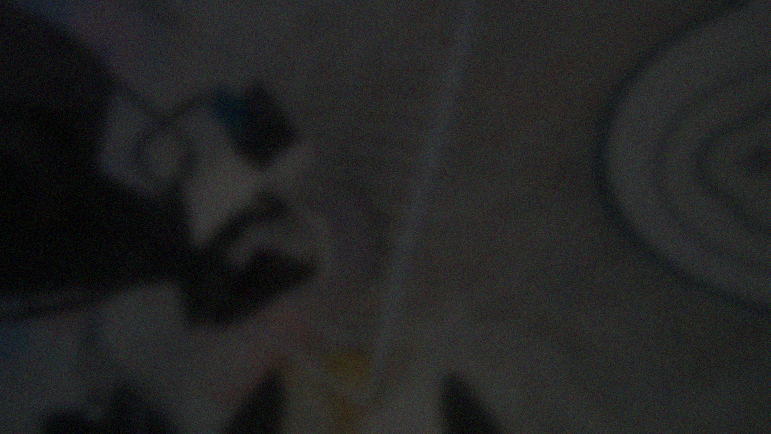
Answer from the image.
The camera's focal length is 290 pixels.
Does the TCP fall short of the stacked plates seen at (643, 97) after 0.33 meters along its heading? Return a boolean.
false

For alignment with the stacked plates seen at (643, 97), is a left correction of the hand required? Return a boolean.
false

